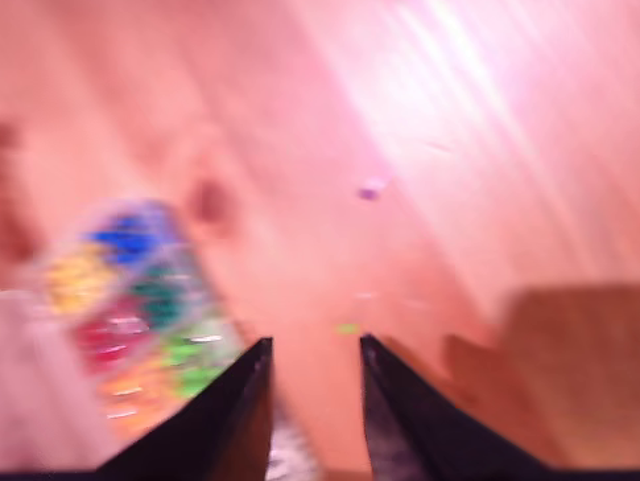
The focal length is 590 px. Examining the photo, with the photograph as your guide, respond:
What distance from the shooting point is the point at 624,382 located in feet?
0.567

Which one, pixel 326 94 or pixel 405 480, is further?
pixel 326 94

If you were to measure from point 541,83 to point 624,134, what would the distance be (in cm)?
2.6

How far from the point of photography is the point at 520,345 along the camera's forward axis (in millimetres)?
181

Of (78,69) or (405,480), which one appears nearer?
(405,480)

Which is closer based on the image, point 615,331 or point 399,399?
point 399,399

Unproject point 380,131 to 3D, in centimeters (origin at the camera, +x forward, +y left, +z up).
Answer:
(19.1, -1.9, 3.5)

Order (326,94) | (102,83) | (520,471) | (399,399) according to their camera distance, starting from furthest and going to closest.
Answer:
1. (102,83)
2. (326,94)
3. (399,399)
4. (520,471)

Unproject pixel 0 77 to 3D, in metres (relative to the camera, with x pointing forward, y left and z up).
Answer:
(0.247, 0.135, 0.069)

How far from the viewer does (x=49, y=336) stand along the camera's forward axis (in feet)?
0.808

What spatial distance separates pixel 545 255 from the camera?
0.582ft

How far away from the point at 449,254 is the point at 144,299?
0.110 meters

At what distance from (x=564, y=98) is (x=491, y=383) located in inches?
3.41

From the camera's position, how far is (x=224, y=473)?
9.0cm

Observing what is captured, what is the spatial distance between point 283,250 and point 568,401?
0.099m

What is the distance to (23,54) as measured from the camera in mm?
242

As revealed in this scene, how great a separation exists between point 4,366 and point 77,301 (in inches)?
2.40

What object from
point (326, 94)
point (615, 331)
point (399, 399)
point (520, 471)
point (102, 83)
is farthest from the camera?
point (102, 83)

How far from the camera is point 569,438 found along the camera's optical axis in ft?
0.587

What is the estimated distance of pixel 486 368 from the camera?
0.185 meters

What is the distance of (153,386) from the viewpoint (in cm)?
21.9

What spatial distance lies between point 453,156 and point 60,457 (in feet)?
0.658

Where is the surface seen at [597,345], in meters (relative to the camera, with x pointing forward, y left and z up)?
(0.174, -0.078, -0.030)
